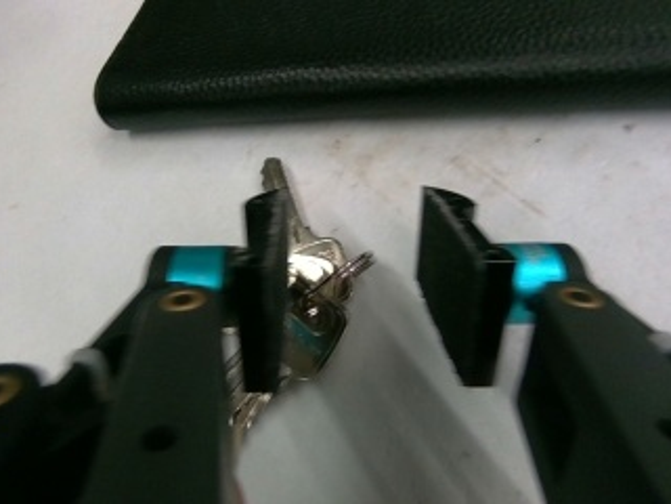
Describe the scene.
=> A black two-fingered gripper with teal bands reaches over a white surface. A bunch of metal keys lies partly hidden behind its left finger. Beyond them is a black, leathery item that looks like a wallet or a case.
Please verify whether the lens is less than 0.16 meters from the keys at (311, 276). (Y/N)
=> Y
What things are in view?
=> A bunch of keys on a ring, a black leathery wallet or case, and the gripper's two fingers are in view.
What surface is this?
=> A white, slightly stained surface
